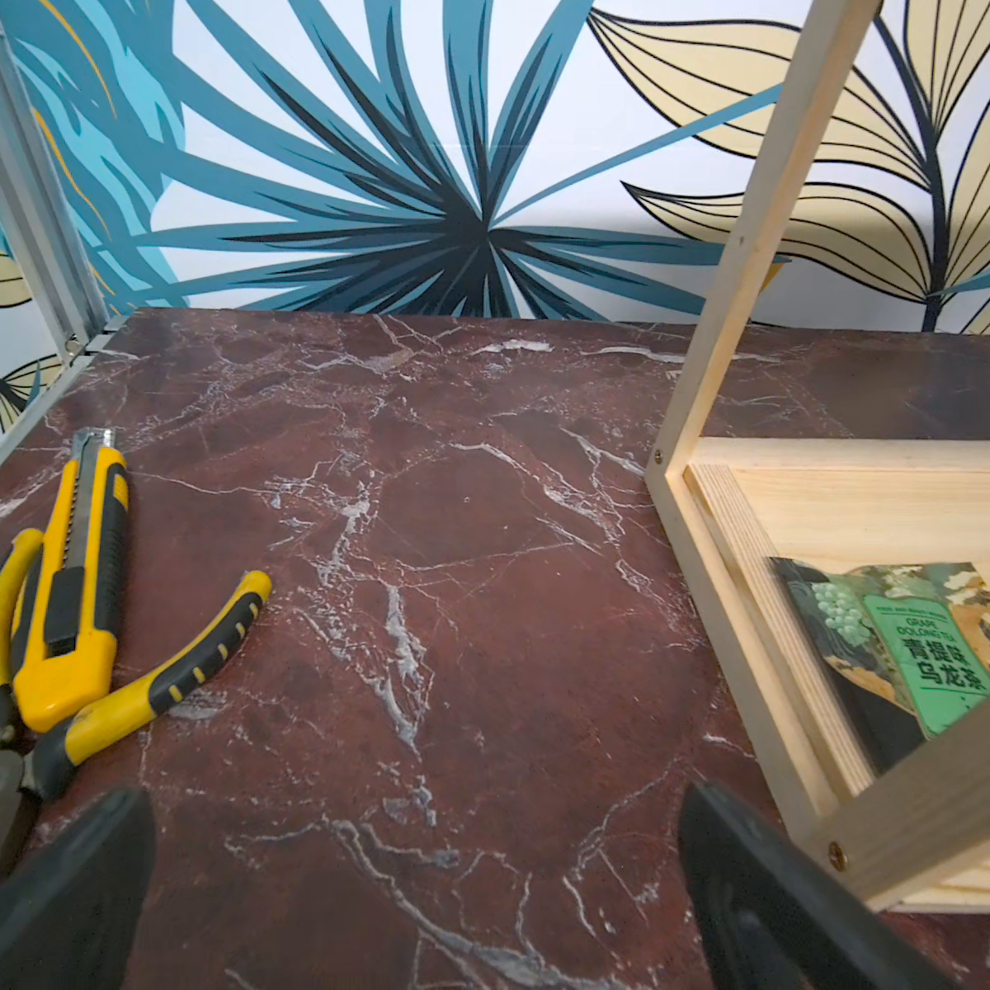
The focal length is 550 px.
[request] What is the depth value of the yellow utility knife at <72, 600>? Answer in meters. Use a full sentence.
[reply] From where the picture was taken, the yellow utility knife at <72, 600> is about 0.21 meters away.
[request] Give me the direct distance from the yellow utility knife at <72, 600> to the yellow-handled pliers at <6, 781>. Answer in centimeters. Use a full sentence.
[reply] Measured in 3D, the distance from the yellow utility knife at <72, 600> to the yellow-handled pliers at <6, 781> is 6 centimeters.
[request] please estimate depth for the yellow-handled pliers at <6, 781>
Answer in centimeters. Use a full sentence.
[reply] The depth of the yellow-handled pliers at <6, 781> is 17 centimeters.
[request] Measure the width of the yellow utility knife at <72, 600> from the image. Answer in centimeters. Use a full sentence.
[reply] The width of the yellow utility knife at <72, 600> is 4 centimeters.
